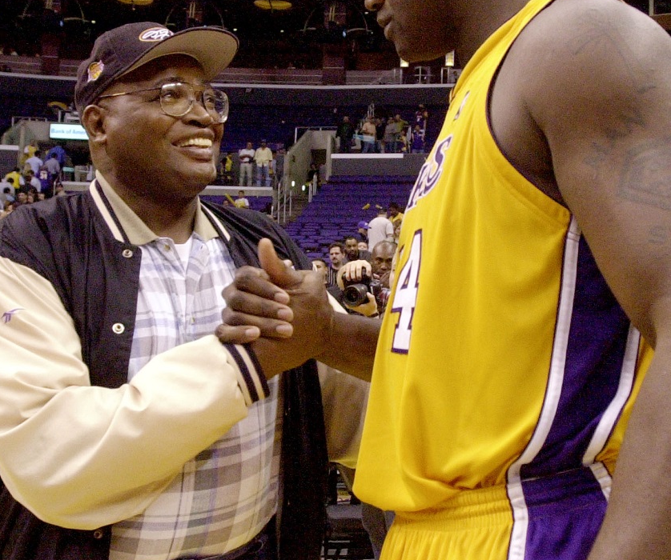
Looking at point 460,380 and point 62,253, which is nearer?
point 460,380

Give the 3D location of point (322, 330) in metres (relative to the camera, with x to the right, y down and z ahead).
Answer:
(-0.03, 0.10, 1.64)

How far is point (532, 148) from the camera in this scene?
3.30ft

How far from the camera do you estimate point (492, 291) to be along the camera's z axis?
41.6 inches

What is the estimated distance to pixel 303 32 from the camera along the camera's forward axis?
26.1 metres

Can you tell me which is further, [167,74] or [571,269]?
[167,74]

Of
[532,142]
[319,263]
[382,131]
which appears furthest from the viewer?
[382,131]

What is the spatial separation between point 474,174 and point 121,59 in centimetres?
112

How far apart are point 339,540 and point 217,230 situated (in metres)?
4.14

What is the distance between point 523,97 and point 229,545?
3.81ft

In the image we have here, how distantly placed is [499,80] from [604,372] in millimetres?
403

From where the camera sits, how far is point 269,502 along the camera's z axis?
1847 millimetres

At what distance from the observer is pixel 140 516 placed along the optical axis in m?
1.65

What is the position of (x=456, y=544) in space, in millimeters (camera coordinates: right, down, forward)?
(165, 361, 1132)

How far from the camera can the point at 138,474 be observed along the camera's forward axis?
1458mm

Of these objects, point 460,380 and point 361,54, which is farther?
point 361,54

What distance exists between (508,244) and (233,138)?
83.0 feet

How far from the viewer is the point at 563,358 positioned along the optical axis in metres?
1.04

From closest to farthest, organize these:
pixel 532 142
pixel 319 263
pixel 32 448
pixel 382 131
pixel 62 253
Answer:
pixel 532 142 → pixel 32 448 → pixel 62 253 → pixel 319 263 → pixel 382 131

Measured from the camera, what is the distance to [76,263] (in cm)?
172

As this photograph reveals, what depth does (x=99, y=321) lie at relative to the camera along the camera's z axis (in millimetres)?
1676

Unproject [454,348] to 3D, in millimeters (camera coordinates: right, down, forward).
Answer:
(161, 92, 1113)

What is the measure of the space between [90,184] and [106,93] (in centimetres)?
22
